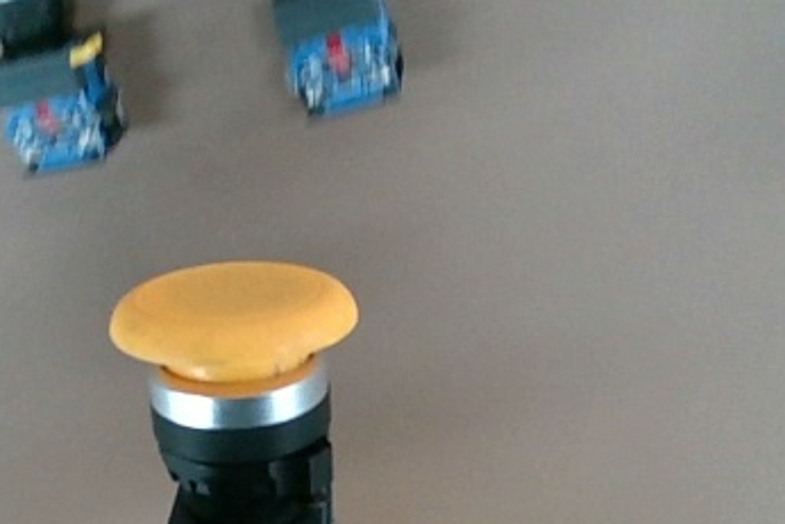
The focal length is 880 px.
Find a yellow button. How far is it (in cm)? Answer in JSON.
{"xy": [234, 320], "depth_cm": 13.9}
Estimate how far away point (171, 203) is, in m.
0.345
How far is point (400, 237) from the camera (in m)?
0.341
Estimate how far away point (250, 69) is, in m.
0.315
